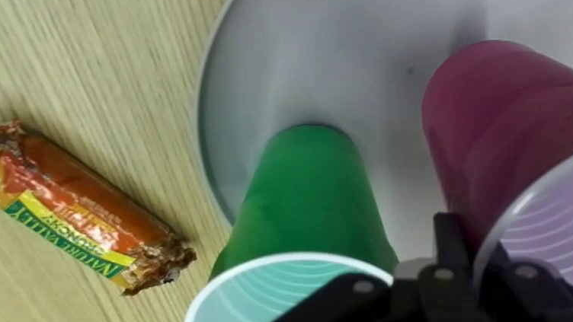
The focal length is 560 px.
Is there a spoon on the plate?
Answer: No, there isn't.
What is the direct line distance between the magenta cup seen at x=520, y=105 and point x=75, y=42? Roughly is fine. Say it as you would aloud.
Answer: Twenty-one centimetres.
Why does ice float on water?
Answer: Ice floats because it is less dense than liquid water.
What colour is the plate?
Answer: The plate is pale grey.
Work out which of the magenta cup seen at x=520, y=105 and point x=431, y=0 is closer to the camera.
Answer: The magenta cup seen at x=520, y=105.
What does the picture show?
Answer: Two plastic cups stand on a pale grey plate, with a wrapped snack bar beside it on a wood-grain surface and part of a black gripper at the bottom.
